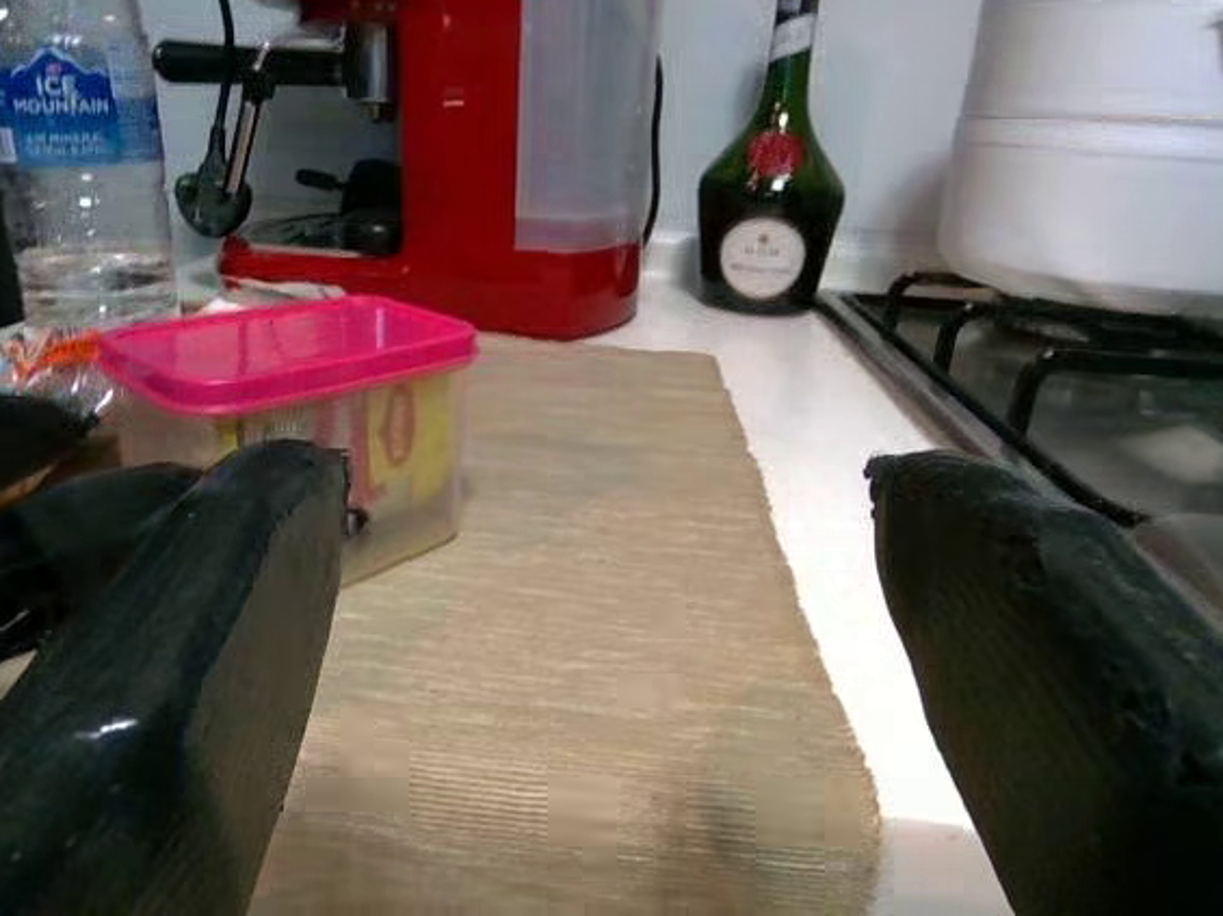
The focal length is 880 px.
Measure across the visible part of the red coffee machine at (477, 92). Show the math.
True size ≈ 24.7 cm
Edge pixels: (231, 68), (649, 110)
Size in the image = √((649 − 231)² + (110 − 68)²) = 420 px
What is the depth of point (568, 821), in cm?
17.5
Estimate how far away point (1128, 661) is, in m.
0.060
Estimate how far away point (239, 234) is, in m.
0.573
